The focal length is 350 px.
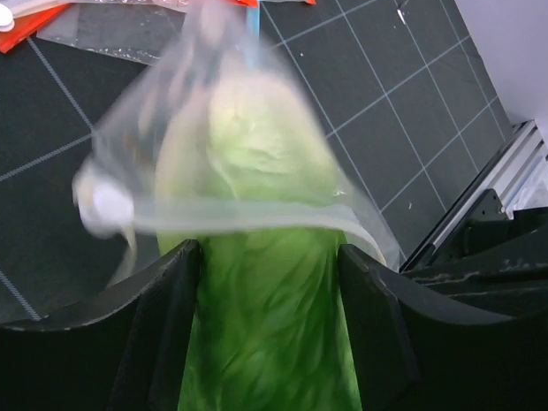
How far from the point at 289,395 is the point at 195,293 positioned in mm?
52

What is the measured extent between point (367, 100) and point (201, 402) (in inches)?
14.83

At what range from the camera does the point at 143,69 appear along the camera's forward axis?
0.954 feet

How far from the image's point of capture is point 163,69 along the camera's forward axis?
0.969 ft

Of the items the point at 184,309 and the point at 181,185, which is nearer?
the point at 184,309

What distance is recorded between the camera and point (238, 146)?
0.488ft

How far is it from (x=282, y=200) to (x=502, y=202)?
514 mm

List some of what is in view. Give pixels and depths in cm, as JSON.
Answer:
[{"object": "pale zipper strip", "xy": [232, 214], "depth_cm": 13.8}]

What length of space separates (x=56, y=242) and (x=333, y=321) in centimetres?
21.3

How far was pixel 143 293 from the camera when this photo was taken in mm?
88

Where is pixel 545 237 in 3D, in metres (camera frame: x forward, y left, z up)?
(0.099, -0.079, -0.009)

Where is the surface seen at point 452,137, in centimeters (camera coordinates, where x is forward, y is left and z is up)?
(49.0, -25.4, 9.7)

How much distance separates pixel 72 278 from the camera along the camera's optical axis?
249 millimetres

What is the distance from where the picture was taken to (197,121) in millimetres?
158

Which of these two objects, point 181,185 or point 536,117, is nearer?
point 181,185

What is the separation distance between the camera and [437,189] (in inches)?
18.12

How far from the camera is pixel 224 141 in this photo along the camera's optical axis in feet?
0.492

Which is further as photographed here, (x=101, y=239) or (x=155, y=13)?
(x=155, y=13)
